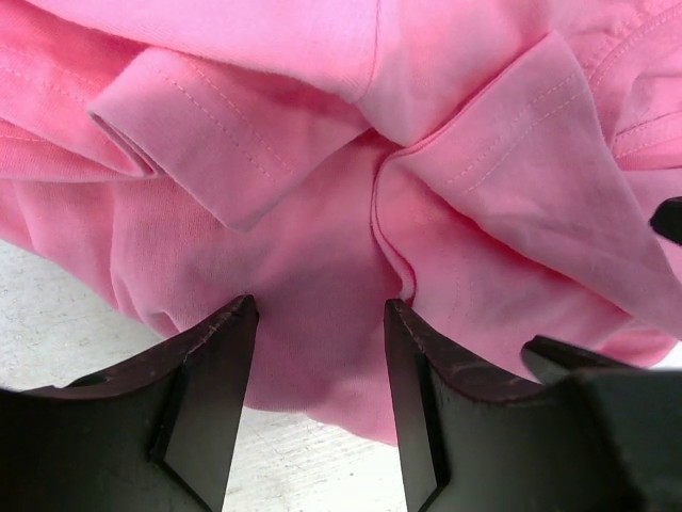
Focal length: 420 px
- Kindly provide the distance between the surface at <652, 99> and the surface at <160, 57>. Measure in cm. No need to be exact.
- 19cm
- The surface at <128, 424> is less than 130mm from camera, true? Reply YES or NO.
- YES
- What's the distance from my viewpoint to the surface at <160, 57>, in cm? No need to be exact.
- 10cm
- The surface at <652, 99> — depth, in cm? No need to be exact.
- 17cm
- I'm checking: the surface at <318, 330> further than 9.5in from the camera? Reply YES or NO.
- NO
